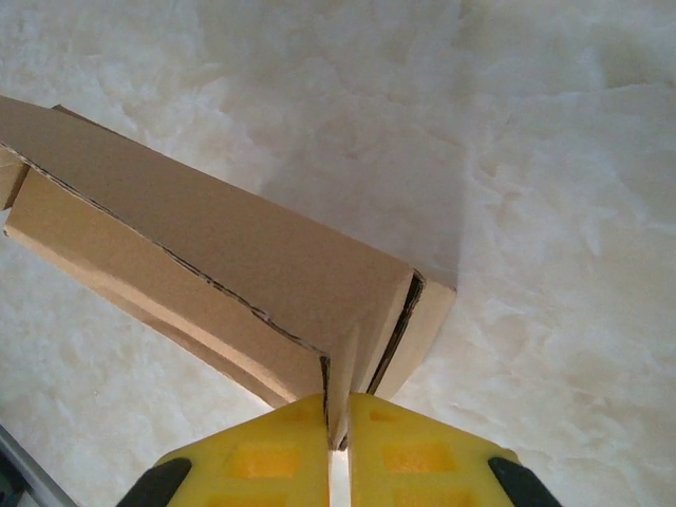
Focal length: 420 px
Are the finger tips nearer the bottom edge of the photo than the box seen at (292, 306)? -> yes
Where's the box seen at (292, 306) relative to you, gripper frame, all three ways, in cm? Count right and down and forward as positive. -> -1.1, -2.0, 1.3
